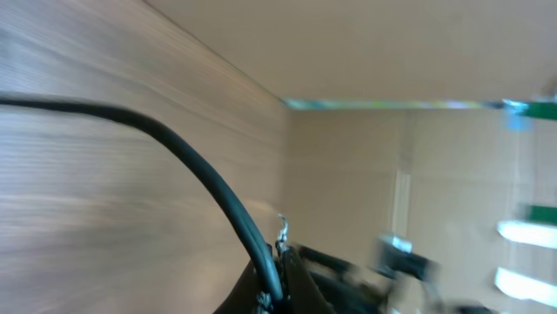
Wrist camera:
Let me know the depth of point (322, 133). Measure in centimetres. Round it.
Approximately 104 cm.
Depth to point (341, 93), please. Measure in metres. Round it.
Approximately 0.91 m.
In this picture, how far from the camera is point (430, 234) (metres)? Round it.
Approximately 0.84 m.
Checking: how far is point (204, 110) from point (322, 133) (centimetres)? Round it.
Approximately 48 cm.
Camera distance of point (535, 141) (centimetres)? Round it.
Approximately 76 cm.
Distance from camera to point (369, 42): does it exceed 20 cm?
Yes.
